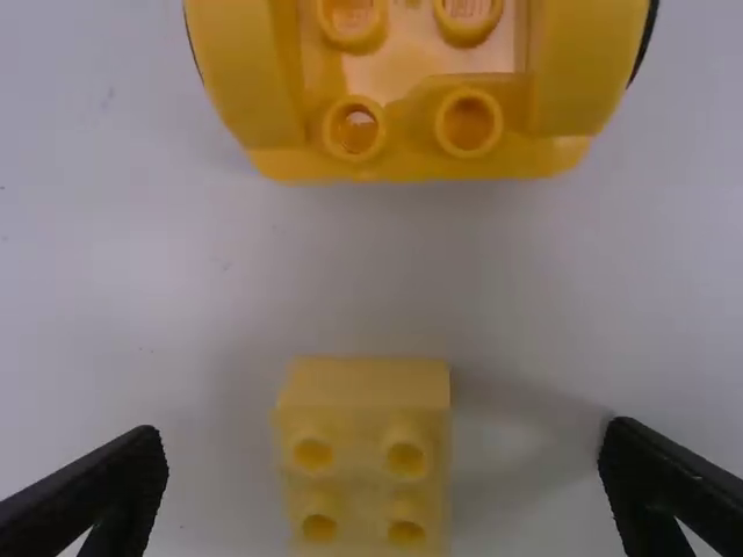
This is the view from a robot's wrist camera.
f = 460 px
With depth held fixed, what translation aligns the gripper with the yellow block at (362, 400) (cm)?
Just 0.4 cm left and 1.7 cm up.
